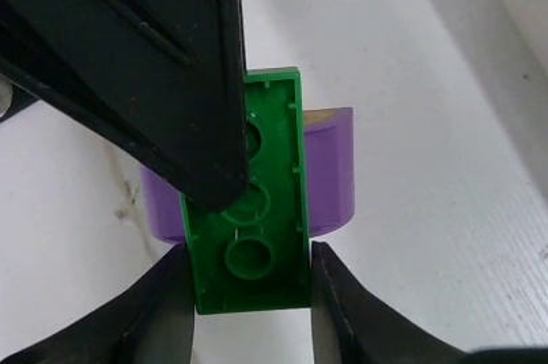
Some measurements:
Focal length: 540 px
Question: If the gripper ignored the item closer to the image's bottom edge, which of the purple printed lego @ (329, 137) or the green lego @ (250, 249) would it pick?
Answer: The purple printed lego

Question: If a level laser beam moves upward across the image from its bottom, which of the purple printed lego @ (329, 137) or the green lego @ (250, 249) does it cross first?
Answer: The green lego

